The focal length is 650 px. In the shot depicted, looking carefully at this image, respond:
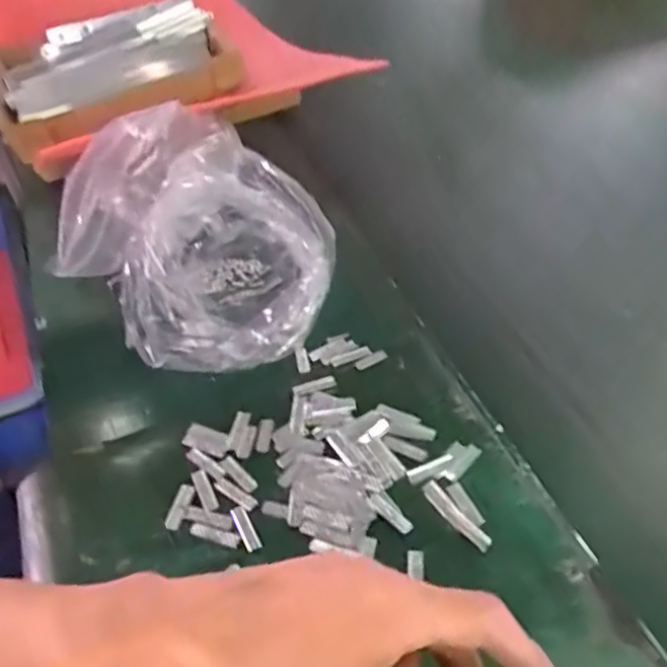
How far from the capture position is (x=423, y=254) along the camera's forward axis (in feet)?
2.44

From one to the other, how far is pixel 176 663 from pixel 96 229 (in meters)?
0.41

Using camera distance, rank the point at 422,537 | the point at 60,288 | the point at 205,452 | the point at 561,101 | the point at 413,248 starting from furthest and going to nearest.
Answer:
the point at 561,101 > the point at 413,248 > the point at 60,288 > the point at 205,452 > the point at 422,537

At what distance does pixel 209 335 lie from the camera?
1.673 ft

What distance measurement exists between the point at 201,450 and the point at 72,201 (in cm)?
26.7

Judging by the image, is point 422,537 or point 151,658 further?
point 422,537

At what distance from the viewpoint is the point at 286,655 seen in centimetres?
20.3

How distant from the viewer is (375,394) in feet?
1.59

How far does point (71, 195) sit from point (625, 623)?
0.51 metres

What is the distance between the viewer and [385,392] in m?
0.48

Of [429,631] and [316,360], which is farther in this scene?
[316,360]

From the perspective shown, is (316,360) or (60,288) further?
(60,288)

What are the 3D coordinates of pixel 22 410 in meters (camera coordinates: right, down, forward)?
(-0.307, 0.076, 0.646)

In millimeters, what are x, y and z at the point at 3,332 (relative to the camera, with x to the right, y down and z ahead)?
(-372, -1, 736)

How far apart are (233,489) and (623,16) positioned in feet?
3.69

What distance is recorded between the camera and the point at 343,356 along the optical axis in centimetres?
48.8

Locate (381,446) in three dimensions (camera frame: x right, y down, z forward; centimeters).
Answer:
(3.1, 7.4, 42.5)

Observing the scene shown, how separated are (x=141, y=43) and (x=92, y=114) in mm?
131

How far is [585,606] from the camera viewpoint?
34.9cm

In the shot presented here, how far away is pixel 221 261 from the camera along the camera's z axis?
54.6 centimetres

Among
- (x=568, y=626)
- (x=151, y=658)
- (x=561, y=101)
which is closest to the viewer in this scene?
(x=151, y=658)

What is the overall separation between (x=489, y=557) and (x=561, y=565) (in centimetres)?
4.0

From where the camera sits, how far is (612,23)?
3.754 feet
